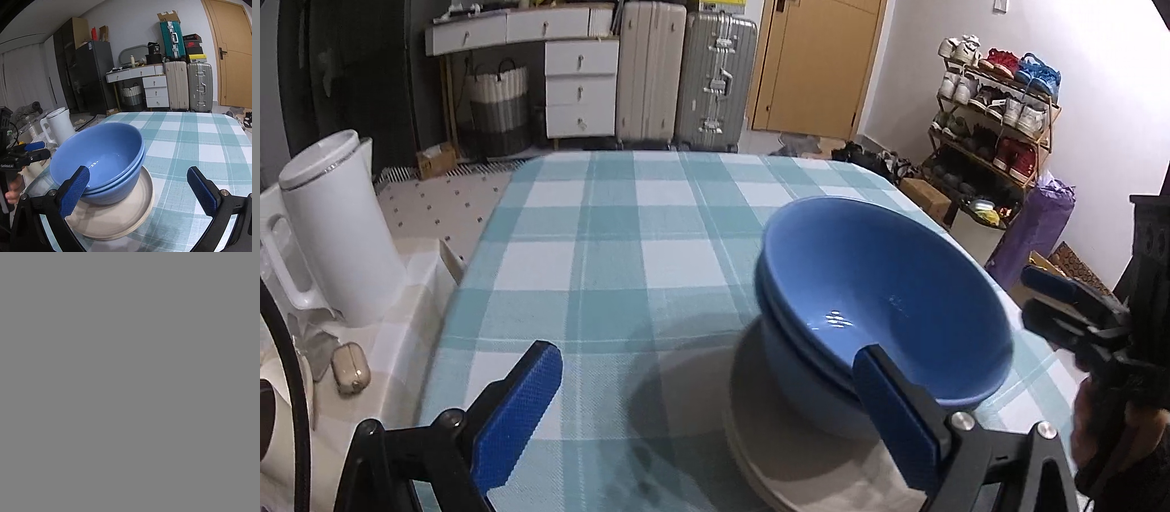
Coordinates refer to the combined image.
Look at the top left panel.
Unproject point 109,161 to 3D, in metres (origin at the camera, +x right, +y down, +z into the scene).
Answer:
(-0.041, 0.083, 0.271)

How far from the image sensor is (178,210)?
0.177 meters

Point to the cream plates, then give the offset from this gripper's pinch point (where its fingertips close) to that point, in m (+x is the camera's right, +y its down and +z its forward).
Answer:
(113, 219), offset (-0.044, 0.139, 0.056)

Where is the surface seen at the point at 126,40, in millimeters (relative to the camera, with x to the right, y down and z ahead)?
(-53, -1800, 2031)

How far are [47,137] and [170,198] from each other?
815mm

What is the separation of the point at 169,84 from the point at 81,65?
70.76 inches

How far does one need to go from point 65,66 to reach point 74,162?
2989 mm

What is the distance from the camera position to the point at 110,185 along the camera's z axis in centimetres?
13.6

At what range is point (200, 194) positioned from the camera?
67 mm

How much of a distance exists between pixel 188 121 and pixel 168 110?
58.43 inches

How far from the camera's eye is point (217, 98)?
1.805 metres

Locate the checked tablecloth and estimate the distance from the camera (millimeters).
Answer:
(201,151), 311 millimeters

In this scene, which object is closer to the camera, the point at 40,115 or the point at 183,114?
the point at 183,114

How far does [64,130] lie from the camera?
68.9 centimetres

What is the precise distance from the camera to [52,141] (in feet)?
2.396

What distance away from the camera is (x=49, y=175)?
0.328 m

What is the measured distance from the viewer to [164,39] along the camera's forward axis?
1.411m

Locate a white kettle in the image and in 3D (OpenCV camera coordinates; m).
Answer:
(59, 124), at (-0.415, -0.015, 0.659)

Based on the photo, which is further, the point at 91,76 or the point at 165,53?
the point at 91,76

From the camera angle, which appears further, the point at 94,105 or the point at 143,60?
the point at 94,105

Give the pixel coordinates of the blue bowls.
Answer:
(97, 160)
